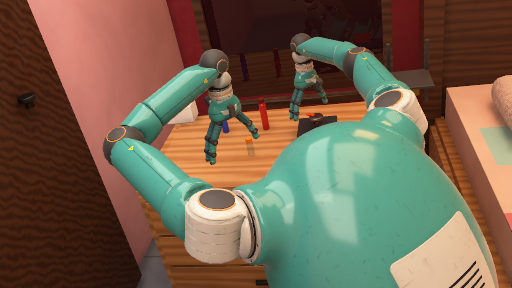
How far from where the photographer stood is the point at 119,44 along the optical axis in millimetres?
2276

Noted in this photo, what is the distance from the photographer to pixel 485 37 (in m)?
2.172

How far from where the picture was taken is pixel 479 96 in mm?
2164

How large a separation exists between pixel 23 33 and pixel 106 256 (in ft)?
3.056

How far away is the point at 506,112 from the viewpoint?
6.079 feet

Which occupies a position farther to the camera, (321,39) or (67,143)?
(67,143)

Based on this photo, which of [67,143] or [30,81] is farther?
[67,143]

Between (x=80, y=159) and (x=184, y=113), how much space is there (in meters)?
0.443

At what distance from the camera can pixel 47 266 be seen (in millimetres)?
1573

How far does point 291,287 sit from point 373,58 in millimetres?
676

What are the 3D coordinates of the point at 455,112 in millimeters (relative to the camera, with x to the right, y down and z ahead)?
(906, -143, 2121)

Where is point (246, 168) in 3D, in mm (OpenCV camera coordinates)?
(-32, 83, 1584)

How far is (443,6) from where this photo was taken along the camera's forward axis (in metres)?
2.111

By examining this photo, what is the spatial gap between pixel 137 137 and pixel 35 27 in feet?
2.914

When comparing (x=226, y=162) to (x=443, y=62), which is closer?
(x=226, y=162)

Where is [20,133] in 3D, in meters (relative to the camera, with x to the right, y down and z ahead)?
(-0.752, -0.034, 1.491)

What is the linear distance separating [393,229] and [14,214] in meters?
1.205

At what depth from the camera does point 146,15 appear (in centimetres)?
260.4

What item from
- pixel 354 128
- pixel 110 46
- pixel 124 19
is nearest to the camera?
pixel 354 128

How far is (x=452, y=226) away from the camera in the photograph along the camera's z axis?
2.448ft

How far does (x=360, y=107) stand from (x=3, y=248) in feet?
4.300

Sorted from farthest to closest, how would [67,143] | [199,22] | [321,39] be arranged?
1. [199,22]
2. [67,143]
3. [321,39]

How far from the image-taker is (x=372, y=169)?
74.4 centimetres
